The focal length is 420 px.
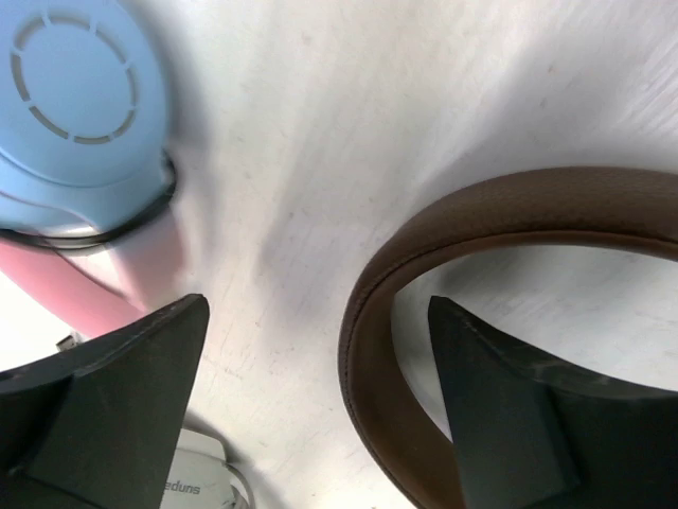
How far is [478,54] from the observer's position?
10.8 centimetres

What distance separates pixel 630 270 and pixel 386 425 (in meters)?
0.10

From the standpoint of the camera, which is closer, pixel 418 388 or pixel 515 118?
pixel 515 118

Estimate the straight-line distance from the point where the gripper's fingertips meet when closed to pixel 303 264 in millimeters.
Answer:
30

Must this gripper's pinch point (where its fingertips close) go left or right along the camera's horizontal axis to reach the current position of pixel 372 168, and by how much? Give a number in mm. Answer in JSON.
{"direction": "right", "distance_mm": 19}

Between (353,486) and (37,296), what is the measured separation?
0.704 ft

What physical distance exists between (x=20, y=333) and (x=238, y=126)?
0.35 m

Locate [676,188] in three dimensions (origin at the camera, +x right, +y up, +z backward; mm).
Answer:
(74, 15, -89)

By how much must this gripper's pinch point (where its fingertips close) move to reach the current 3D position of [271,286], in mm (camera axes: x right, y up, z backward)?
(-22, 4, -42)

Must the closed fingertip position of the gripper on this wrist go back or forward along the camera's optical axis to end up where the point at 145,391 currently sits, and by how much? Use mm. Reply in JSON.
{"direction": "back", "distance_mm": 46}

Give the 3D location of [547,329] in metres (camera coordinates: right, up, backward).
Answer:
(0.074, -0.024, -0.141)

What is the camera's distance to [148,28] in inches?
5.80

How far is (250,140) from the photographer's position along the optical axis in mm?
154

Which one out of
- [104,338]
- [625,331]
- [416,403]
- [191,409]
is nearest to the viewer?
[104,338]

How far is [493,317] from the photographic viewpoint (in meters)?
0.15

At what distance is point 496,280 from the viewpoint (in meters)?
0.14

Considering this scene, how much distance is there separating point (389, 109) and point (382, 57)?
0.048 ft

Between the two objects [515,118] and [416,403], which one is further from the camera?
[416,403]

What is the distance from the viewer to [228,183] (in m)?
0.17

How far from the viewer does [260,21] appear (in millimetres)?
129

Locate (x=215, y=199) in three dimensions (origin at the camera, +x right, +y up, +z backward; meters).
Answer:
(-0.049, 0.025, -0.177)

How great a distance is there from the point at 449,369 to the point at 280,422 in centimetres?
16.1

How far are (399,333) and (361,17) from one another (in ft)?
0.38

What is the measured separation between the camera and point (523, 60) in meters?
0.10

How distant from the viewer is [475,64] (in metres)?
0.11

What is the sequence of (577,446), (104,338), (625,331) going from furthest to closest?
(625,331) > (104,338) > (577,446)

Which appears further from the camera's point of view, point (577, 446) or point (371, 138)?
point (371, 138)
